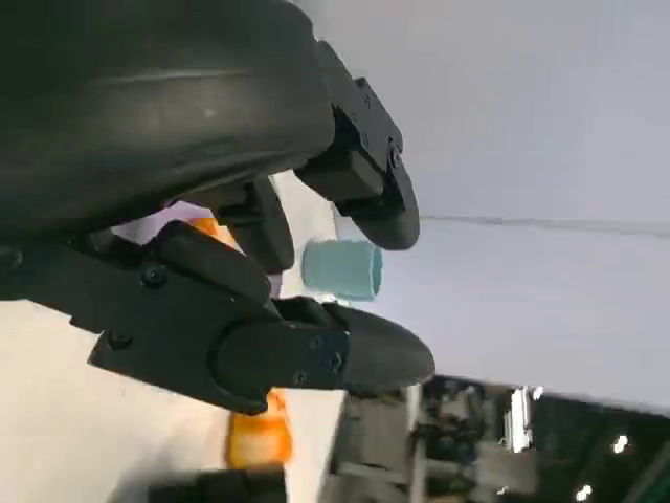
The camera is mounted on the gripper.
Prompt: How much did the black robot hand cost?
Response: Can't tell from the photo

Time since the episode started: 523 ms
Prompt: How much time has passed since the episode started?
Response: 523 ms have passed since the episode started.

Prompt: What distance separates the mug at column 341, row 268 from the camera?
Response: 21in from the camera.

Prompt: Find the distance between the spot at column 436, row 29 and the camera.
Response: Maybe 18in.

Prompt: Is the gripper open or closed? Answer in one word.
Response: Open

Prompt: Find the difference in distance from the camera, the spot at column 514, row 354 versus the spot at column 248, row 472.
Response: The spot at column 514, row 354 sits 16in further back.

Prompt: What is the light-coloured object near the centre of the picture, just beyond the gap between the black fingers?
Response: A light teal cup

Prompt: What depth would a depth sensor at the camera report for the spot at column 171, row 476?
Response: The camera is 12in from the spot at column 171, row 476.

